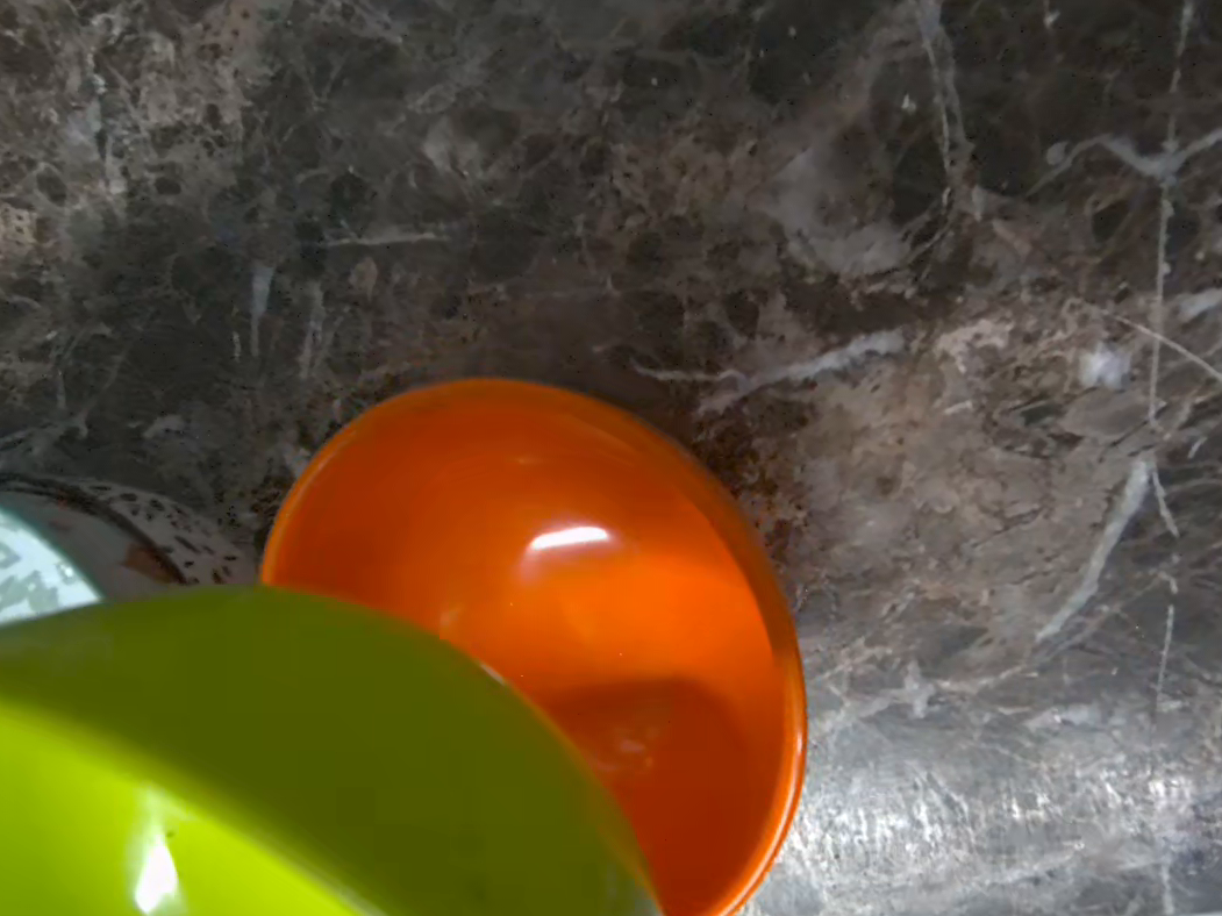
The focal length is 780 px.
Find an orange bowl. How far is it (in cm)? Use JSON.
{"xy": [498, 510], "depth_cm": 17.1}
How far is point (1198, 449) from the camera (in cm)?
16.0
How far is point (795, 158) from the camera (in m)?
0.17
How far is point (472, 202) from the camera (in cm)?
18.8
